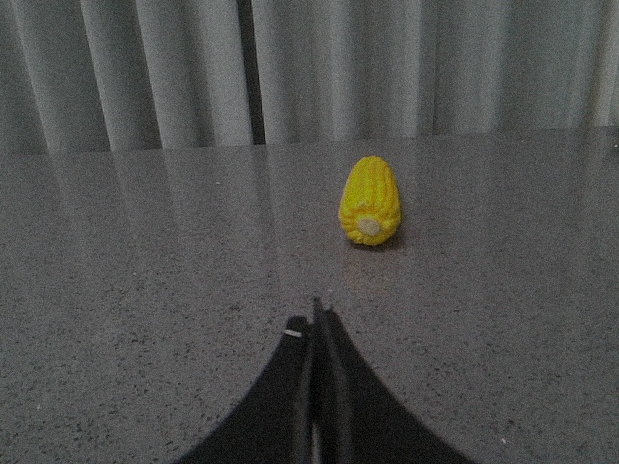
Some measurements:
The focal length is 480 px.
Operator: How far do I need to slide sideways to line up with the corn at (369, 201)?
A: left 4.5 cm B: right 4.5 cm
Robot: B: right 4.5 cm
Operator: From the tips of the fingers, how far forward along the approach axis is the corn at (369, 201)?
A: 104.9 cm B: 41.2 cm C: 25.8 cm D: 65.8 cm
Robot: C: 25.8 cm
